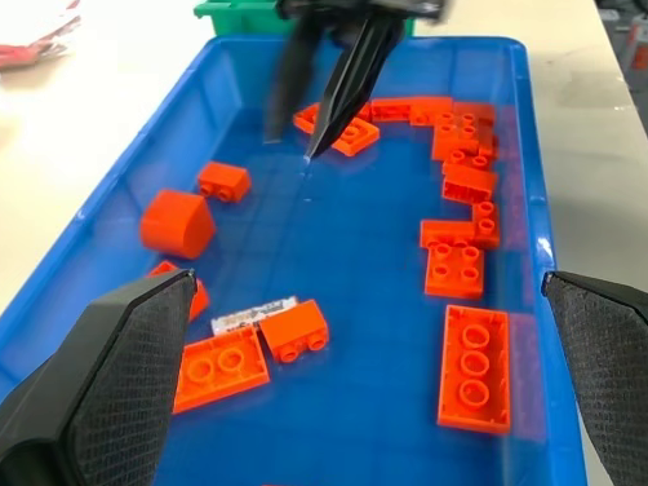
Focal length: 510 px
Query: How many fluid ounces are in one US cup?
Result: Eight fluid ounces
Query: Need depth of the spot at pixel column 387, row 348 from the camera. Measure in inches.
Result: 9.7 inches or so.
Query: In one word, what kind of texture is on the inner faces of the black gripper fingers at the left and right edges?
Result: Mesh
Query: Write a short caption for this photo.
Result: Orange toy bricks in a blue tray
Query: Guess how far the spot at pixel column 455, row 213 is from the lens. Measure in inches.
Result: It's roughly 12.0 inches from the lens.
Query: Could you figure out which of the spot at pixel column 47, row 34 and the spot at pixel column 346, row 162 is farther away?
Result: Probably the spot at pixel column 47, row 34.
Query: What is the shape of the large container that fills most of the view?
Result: It is rectangular with rounded corners.
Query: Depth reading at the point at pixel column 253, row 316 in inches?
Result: 10.1 inches from the camera.
